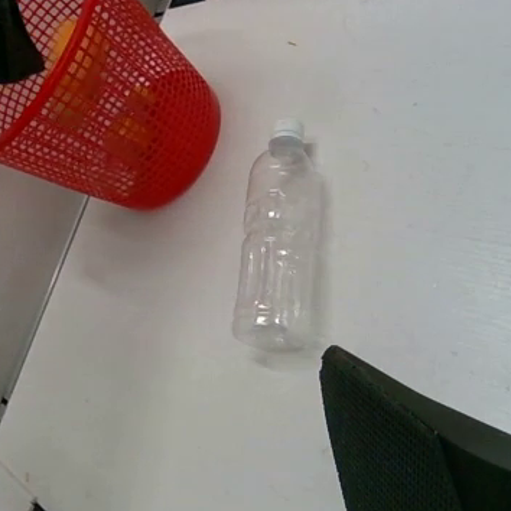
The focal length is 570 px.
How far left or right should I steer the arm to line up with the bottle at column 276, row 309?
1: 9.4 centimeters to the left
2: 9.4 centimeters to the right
2
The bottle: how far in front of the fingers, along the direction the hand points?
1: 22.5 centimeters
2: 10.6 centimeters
1
